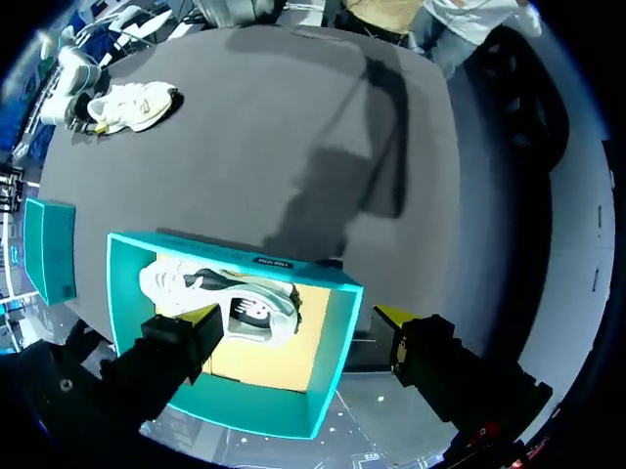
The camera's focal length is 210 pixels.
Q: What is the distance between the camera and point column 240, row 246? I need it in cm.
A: Looks like 35.4 cm.
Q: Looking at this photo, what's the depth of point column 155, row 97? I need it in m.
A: Around 0.282 m.
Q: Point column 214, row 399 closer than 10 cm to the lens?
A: nope
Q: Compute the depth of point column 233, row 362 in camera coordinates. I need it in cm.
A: 34.6 cm from the camera.
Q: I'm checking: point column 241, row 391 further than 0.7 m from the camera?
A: nope
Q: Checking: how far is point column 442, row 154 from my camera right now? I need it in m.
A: The camera is 0.375 m from point column 442, row 154.
